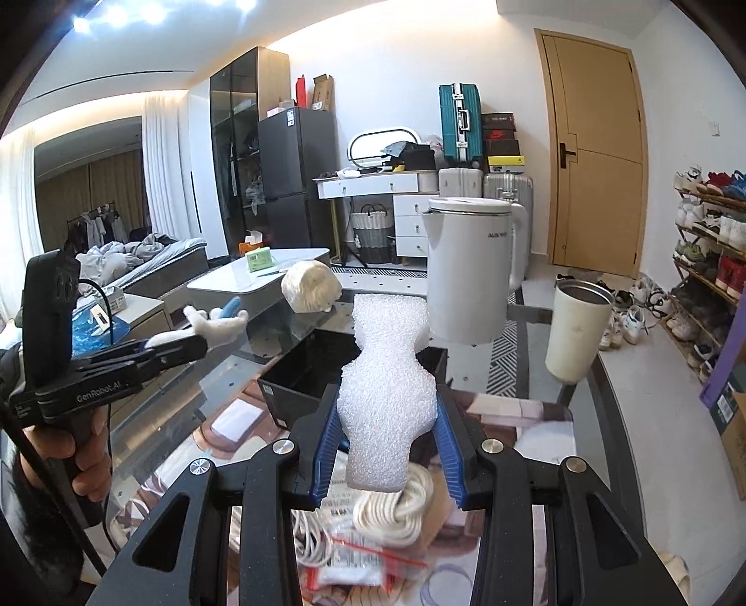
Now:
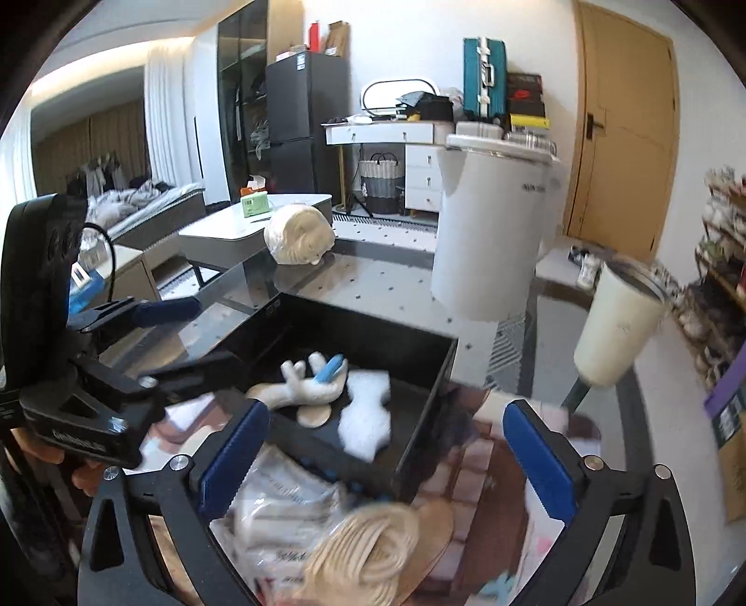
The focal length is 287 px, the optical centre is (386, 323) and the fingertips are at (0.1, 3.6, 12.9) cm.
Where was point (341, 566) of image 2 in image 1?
[380, 507]
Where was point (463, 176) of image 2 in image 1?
[443, 233]
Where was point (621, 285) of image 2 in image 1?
[567, 295]
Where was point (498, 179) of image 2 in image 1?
[470, 232]
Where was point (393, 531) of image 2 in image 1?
[414, 482]
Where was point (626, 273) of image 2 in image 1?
[572, 285]
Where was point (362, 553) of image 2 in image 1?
[394, 496]
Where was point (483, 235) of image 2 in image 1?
[462, 277]
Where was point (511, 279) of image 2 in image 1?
[489, 310]
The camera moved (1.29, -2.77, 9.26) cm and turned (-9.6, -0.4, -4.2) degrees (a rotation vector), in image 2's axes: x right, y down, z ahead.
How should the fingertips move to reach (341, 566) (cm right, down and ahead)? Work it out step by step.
Match in image 1: (380, 507)
Lens distortion: too large to triangulate
Depth: about 11.7 cm
Right of the camera: about -2.6 cm
Down from the camera: about 13.8 cm
From the fingertips = (right, down, depth) - fingertips = (-2.6, 13.8, 11.7) - (0.1, 3.6, 12.9) = (-2.7, 10.2, -1.2) cm
Would closing now pinch that exact spot? no
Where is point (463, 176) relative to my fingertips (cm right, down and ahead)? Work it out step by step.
Match in image 1: (443, 233)
Lens distortion: too large to triangulate
Depth: about 27.3 cm
Right of the camera: about 8.2 cm
Down from the camera: about -15.8 cm
From the fingertips = (right, down, depth) - fingertips = (8.2, -15.8, 27.3) - (0.1, 3.6, 12.9) = (8.1, -19.4, 14.4) cm
Would closing now pinch that exact spot? no
